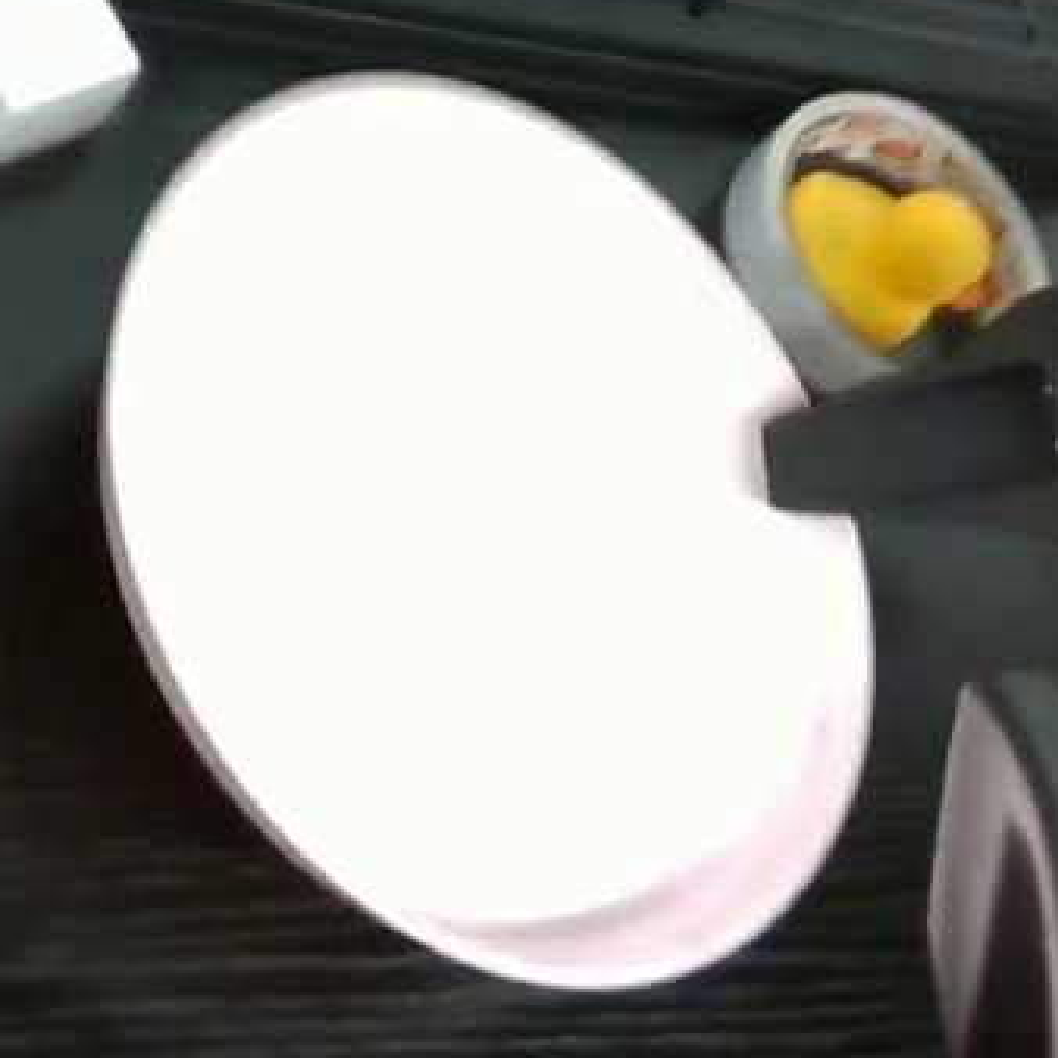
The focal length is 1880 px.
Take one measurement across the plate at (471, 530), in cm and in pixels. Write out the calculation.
True span ≈ 18.1 cm
Edge pixels: (305, 86), (650, 983)
Span in pixels = √((650 - 305)² + (983 - 86)²) = 961 px
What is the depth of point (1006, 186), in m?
0.574
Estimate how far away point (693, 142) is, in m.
0.524
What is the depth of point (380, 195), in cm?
39.8
